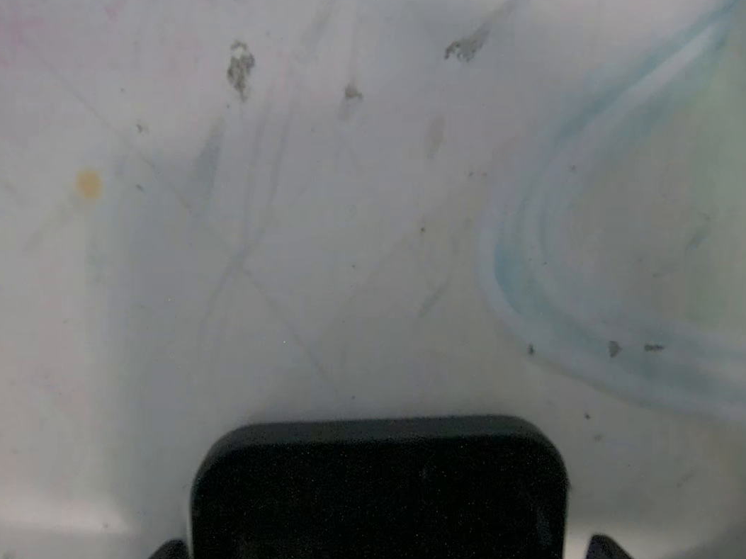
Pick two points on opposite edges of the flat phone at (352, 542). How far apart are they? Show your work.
Real size ≈ 7.2 cm
Edge pixels: (188, 542), (564, 542)
Apparent size = 564 - 188 = 376 px
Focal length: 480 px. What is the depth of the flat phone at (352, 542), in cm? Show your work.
Distance from the camera = focal length × real size / apparent size = 480 × 7.2 / 376 = 9.2 cm
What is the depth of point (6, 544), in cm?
9.3
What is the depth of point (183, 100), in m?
0.087
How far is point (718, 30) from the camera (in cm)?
9.5
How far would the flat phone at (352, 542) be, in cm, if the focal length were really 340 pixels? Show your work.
Distance from the camera = focal length × real size / apparent size = 340 × 7.2 / 376 = 6.5 cm
